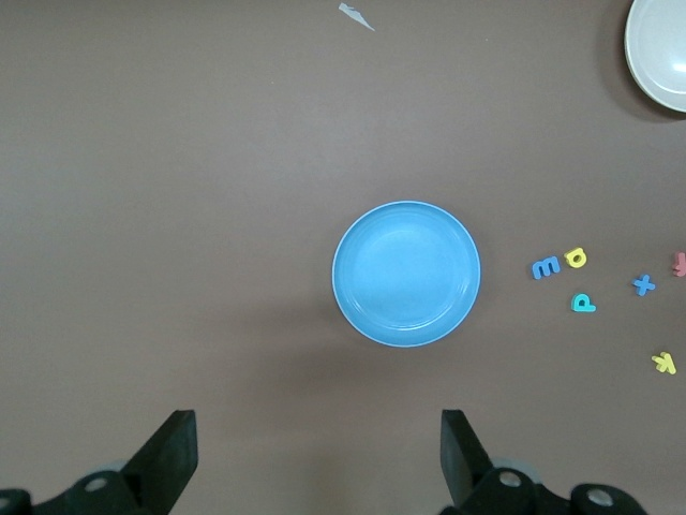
Q1. What is the lateral distance, with direction, from the gripper tips to the blue plate seen at <405, 274>, in cm?
A1. Right 9.1 centimeters.

Q2. tell me up or down in the wrist image to point at the blue plate seen at <405, 274>
A2. Up.

Q3. Is the gripper going to be short of the blue plate seen at <405, 274> even after moving 89 centimeters in the direction it points? (yes/no)
A3. No.

